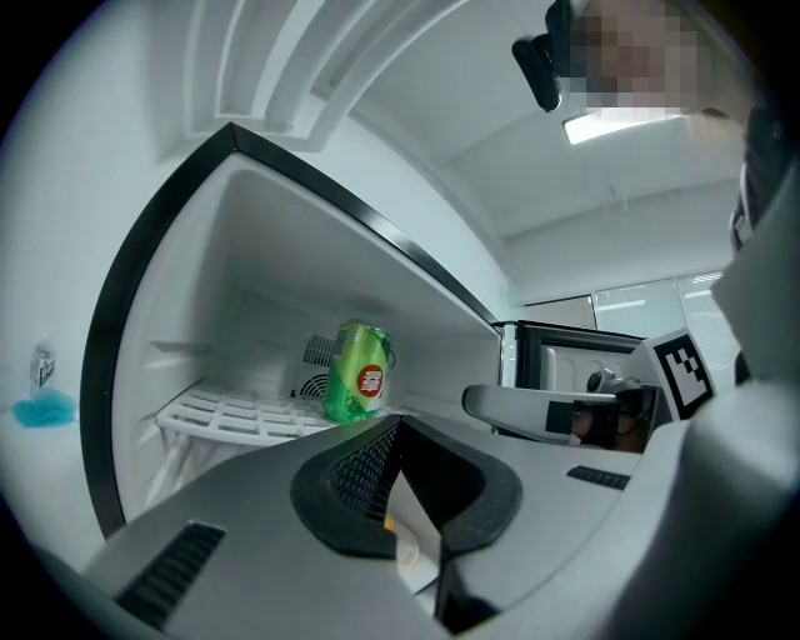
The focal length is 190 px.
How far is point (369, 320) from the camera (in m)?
0.306
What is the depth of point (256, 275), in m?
0.187
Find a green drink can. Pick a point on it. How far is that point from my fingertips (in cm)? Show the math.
Where the fingertips would meet: at (412, 408), depth ≈ 11.0 cm
Green drink can: at (358, 371), depth ≈ 18.8 cm
Ahead = object depth − fingertip depth = 18.8 − 11.0 = 7.8 cm
Right of the fingertips ≈ -5.0 cm
Down from the fingertips ≈ -0.2 cm
Total distance = √(ahead² + right² + down²) = √(7.8² + (-5.0)² + (-0.2)²) = 9.3 cm
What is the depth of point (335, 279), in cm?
18.9
